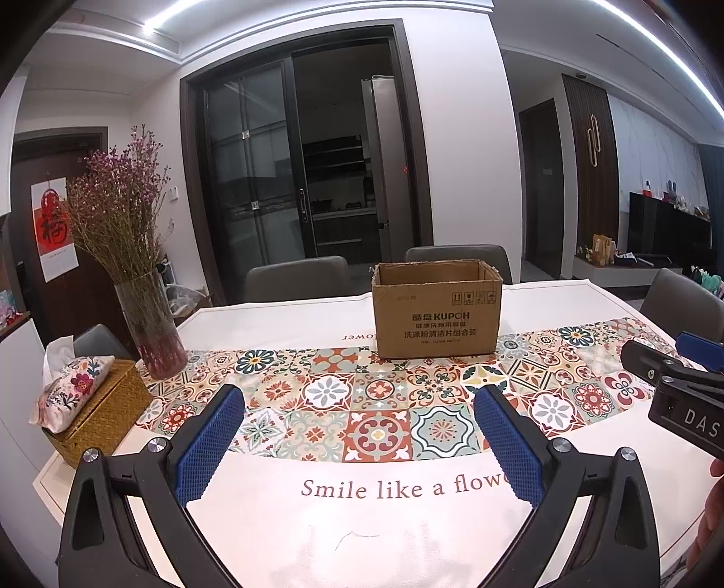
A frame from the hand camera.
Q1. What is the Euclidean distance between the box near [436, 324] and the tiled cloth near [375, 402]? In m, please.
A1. 0.175

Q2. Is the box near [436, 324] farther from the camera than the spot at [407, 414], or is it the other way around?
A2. box near [436, 324]

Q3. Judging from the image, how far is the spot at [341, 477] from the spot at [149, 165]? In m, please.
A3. 0.707

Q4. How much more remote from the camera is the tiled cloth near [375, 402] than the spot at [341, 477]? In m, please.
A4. 0.125

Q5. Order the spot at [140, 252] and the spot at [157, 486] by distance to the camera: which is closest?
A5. spot at [157, 486]

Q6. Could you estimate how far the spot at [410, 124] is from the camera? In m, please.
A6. 1.318

